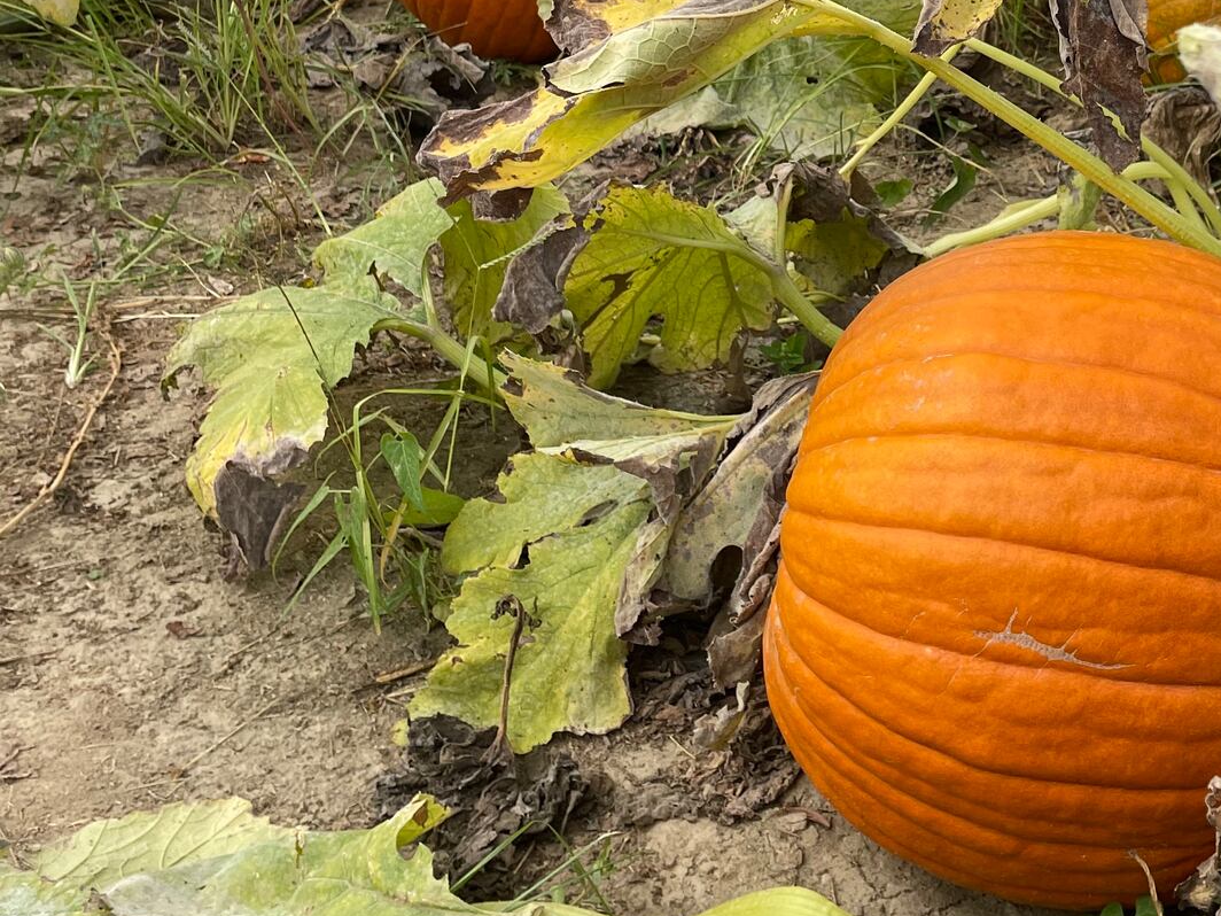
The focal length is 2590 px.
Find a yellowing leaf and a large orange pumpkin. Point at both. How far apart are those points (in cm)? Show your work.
Yellowing leaf: at (628, 55), depth ~ 115.2 cm
Large orange pumpkin: at (1049, 559), depth ~ 113.2 cm
Difference across the image ~ 28.8 cm
Depth difference = 115.2 - 113.2 = 2.0 cm
Distance = sqrt(difference across the image**2 + depth difference**2) = sqrt(28.8**2 + 2.0**2) = 28.9 cm
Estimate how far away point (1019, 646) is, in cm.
113.2
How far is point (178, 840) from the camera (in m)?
1.193
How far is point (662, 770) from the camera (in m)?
1.326
